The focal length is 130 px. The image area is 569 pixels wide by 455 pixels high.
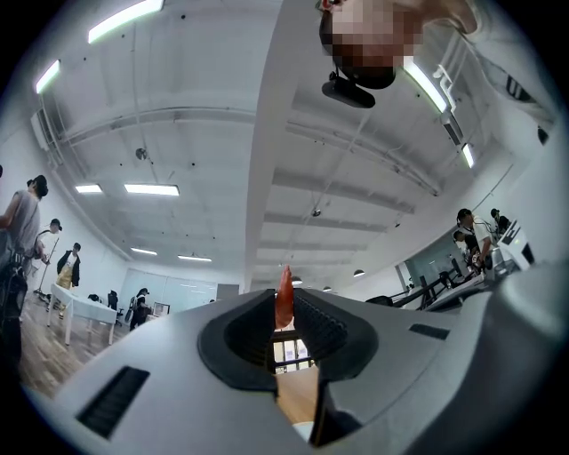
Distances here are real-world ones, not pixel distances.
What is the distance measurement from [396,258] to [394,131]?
5.302m

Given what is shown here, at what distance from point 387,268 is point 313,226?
4458mm

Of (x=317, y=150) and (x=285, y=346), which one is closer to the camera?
(x=317, y=150)

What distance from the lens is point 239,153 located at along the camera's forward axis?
7.651 feet

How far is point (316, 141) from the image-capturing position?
1.986 meters

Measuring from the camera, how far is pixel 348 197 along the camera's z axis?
10.808 feet

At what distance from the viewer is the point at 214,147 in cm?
216.0

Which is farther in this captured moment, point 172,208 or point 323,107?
point 172,208

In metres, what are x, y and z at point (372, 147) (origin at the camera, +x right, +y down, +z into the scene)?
(1.716, -1.532, 2.118)

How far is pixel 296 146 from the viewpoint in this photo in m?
2.283

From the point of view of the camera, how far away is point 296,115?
5.530 ft

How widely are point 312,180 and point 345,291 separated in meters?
7.031

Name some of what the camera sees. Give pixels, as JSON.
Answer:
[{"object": "shrimp", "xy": [284, 298]}]

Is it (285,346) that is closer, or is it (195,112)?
(195,112)

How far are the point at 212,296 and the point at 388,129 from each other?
284.54 inches

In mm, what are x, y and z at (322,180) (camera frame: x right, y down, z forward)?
(907, -1057, 3009)

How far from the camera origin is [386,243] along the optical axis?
5402 mm

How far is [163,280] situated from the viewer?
3.992m
